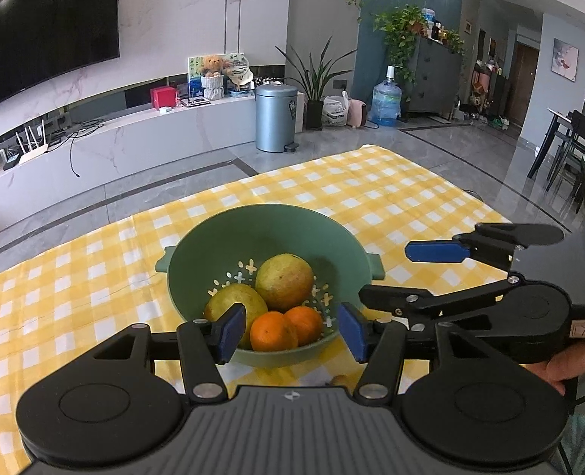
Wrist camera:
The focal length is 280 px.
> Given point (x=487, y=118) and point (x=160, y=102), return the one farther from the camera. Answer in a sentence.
Of point (x=487, y=118) and point (x=160, y=102), the camera is farther from point (x=487, y=118).
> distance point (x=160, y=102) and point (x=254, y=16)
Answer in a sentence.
The segment joining point (x=160, y=102) and point (x=254, y=16) has a length of 0.88 meters.
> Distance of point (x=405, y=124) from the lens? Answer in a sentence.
In camera coordinates, point (x=405, y=124) has a depth of 2.53 meters.
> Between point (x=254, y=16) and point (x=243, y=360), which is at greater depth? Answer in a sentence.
Between point (x=254, y=16) and point (x=243, y=360), the greater distance from the camera belongs to point (x=254, y=16).
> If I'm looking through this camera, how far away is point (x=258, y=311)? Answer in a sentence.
Measured from the camera, point (x=258, y=311) is 0.25 meters away.
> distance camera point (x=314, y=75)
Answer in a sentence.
The z-distance from the camera to point (x=314, y=75) is 1.84 meters.
